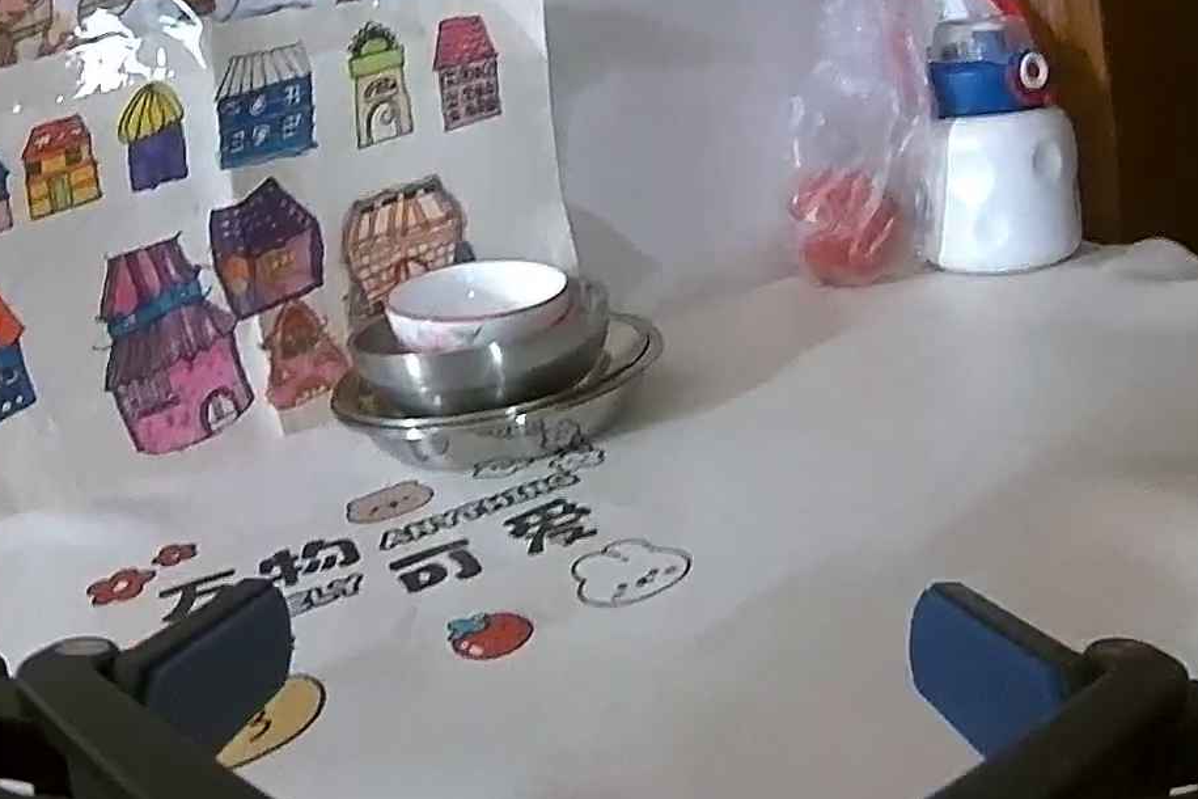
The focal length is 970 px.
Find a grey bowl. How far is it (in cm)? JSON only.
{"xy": [520, 370], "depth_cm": 42.5}
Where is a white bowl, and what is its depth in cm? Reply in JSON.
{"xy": [469, 304], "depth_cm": 47.1}
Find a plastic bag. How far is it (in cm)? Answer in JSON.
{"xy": [862, 115], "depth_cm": 55.5}
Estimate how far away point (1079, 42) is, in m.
0.583
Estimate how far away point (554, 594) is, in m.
0.326
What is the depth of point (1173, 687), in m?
0.075
